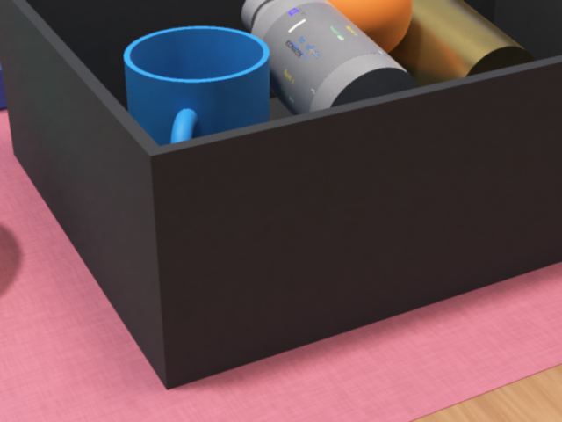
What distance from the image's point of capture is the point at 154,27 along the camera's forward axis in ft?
2.22

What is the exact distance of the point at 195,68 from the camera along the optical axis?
1.942 ft

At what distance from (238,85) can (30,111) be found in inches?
5.60

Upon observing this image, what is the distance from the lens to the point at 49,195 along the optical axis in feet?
1.99

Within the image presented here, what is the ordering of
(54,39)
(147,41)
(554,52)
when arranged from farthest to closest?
(554,52), (147,41), (54,39)

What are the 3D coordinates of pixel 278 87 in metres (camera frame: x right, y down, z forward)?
(-0.001, -0.067, 0.576)

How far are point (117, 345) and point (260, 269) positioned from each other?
87 millimetres

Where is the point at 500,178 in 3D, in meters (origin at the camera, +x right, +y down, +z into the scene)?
(0.108, -0.016, 0.517)

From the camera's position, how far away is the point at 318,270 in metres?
0.49

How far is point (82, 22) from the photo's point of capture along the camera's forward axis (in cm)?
65.1

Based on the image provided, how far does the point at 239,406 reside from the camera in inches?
18.48

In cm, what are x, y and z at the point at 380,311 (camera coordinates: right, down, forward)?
(4.9, 5.0, 52.1)

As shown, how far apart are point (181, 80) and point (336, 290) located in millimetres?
128

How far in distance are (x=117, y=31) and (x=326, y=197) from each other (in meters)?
0.25

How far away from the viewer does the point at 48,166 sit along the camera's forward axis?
1.940 ft

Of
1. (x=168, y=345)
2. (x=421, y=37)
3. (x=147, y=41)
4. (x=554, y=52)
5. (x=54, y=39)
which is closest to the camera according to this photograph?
(x=168, y=345)

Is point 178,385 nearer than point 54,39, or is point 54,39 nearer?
point 178,385

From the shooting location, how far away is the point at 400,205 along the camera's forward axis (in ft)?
1.62

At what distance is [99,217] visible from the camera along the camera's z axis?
514mm

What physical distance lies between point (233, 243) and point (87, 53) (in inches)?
10.02

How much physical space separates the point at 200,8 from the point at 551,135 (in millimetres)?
265

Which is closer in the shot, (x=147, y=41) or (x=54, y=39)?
(x=54, y=39)
